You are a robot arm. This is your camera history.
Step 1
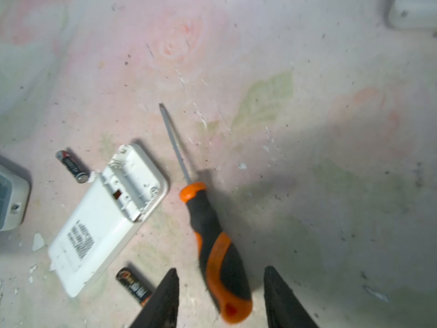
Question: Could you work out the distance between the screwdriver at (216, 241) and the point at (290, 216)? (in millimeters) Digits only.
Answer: 49

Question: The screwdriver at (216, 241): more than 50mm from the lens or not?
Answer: yes

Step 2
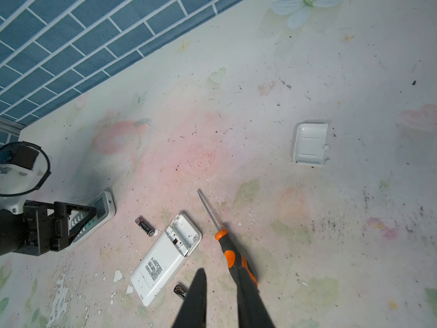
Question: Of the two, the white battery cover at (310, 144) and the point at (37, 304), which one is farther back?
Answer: point at (37, 304)

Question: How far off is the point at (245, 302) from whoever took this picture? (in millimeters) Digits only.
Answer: 68

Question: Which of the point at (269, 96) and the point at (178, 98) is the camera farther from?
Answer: point at (178, 98)

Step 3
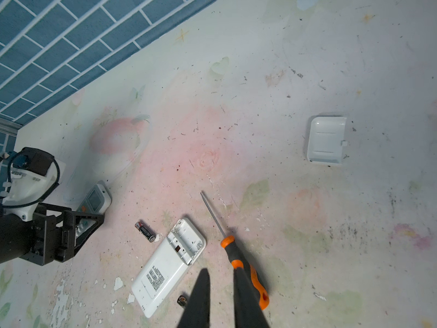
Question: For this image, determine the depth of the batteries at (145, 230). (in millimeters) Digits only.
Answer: 294

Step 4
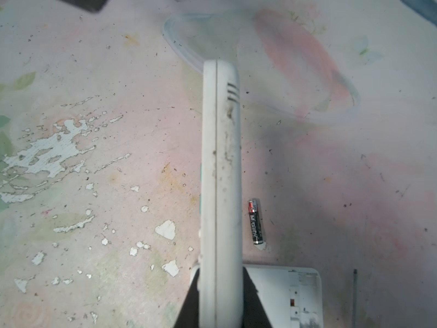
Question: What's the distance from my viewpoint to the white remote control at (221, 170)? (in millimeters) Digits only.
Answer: 67

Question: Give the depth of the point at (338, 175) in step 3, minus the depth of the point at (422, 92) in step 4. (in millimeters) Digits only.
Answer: -42

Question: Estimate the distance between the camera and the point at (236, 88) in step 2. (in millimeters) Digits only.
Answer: 336

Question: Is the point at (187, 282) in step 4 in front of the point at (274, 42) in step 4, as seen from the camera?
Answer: yes

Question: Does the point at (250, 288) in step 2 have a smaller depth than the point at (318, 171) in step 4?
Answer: yes

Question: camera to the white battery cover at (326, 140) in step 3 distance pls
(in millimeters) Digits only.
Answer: 226

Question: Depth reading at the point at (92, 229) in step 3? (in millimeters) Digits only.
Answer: 317

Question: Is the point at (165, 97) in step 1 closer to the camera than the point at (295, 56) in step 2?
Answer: yes

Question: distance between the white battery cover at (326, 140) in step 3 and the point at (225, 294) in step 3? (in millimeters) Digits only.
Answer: 219

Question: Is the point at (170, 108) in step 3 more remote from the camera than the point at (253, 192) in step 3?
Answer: yes

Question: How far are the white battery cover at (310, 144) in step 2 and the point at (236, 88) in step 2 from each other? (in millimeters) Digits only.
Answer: 159

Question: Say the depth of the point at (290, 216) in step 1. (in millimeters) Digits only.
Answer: 116

